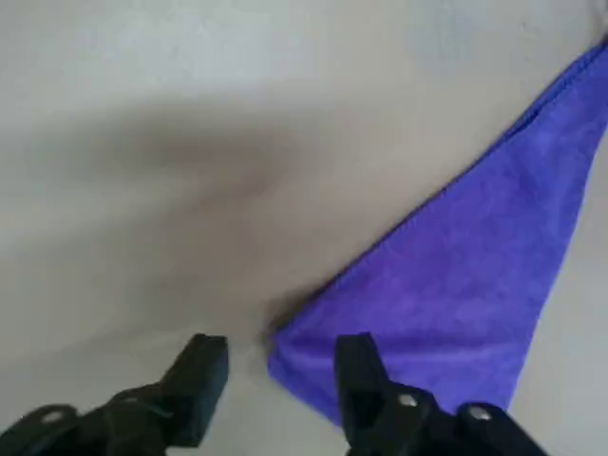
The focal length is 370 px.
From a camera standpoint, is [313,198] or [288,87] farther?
[313,198]

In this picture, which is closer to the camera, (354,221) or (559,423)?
(354,221)

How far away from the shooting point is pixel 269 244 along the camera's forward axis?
0.641ft

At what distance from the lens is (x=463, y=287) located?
0.788ft

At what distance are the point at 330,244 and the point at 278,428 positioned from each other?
132 millimetres

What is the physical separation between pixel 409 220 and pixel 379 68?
84mm

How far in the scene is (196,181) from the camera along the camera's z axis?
17.4 centimetres

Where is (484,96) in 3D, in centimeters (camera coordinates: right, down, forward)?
(9.7, -7.4, 19.9)

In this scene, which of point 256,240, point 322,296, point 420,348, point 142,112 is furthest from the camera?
point 420,348

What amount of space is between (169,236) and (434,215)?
0.147 metres

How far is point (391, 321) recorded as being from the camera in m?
0.234

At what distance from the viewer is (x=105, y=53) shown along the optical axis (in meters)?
0.148

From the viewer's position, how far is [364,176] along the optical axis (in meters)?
0.197

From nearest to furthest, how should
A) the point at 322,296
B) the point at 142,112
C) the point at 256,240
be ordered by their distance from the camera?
the point at 142,112 < the point at 256,240 < the point at 322,296

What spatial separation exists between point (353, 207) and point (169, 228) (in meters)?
0.096

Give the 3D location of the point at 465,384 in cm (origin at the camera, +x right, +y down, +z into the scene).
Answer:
(12.0, 11.5, 27.4)

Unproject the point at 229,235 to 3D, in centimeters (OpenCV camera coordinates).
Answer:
(-3.9, 0.2, 18.8)

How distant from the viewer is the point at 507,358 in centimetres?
27.5

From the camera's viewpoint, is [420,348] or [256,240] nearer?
[256,240]

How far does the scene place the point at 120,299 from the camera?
0.184 m

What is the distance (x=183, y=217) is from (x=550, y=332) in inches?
11.11

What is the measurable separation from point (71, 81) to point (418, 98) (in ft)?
0.522

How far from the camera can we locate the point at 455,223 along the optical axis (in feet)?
0.726
